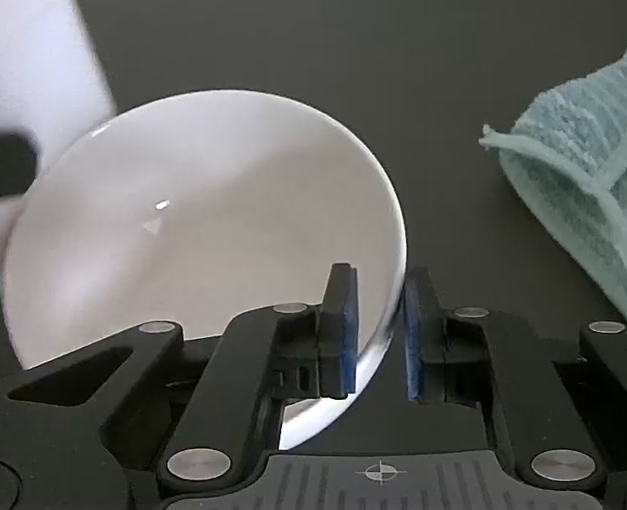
Q: Of point <16, 225> and point <545, 391>, which is a longer way from the camera?
A: point <16, 225>
Q: Tell me: point <124, 26> or point <117, 212>, which is nearer the camera?
A: point <117, 212>
Q: Tell me the distance from the viewpoint to point <229, 208>. (Unit: inches) Digits only.
A: 6.6
Q: Judge whether point <51, 227> lies more than 10 inches away from the camera.
A: nope
Q: Point <166, 286> — depth? (Unit: inches) Digits only.
A: 6.7
Q: Give the 3D distance separating point <545, 391> and point <124, 26>. (Unit: inches) Digits only.
A: 12.4
Q: Between point <51, 227> and point <166, 286>, how far is it? (Unit: inches) Digits only.
A: 1.4
